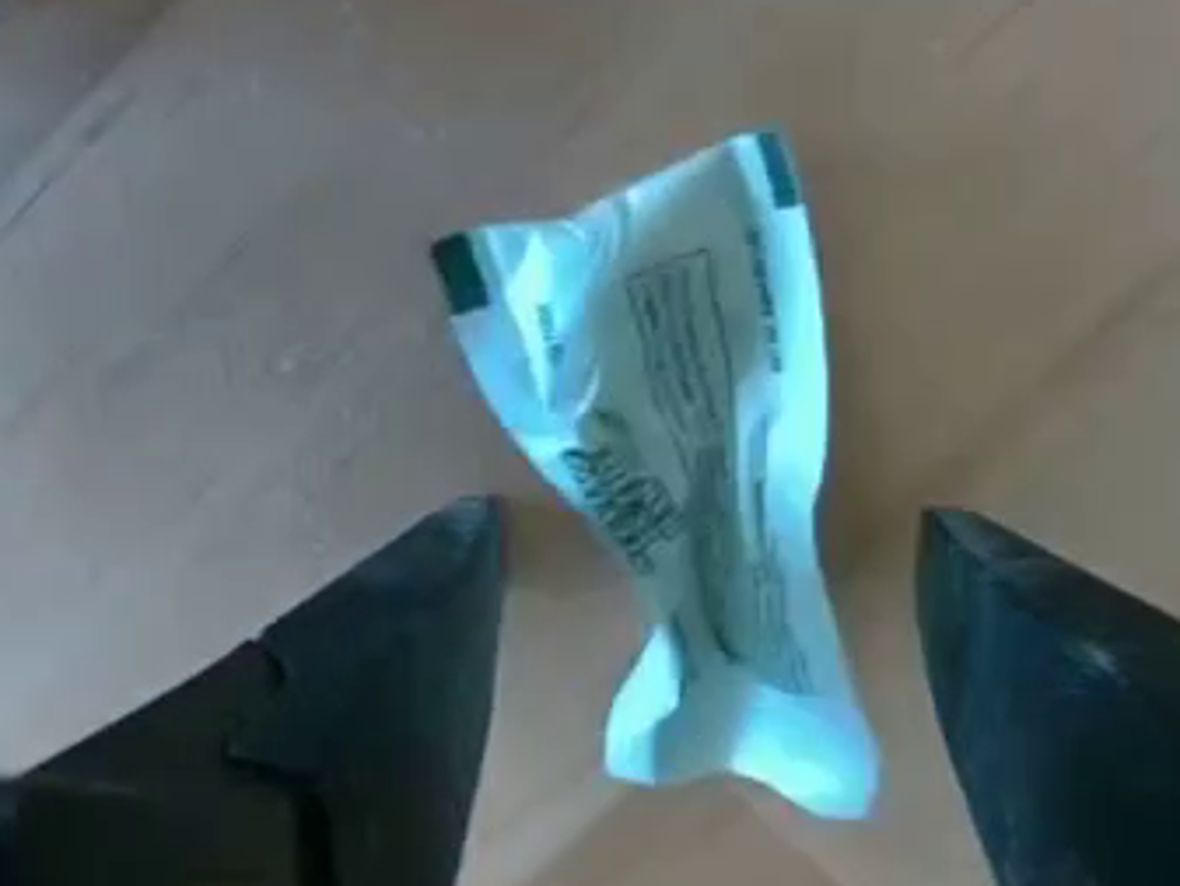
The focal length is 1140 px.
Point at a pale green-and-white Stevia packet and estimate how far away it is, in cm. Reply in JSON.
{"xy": [684, 393], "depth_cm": 9.8}
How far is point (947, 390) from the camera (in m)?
0.11
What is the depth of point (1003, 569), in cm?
9.2
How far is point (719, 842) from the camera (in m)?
0.12
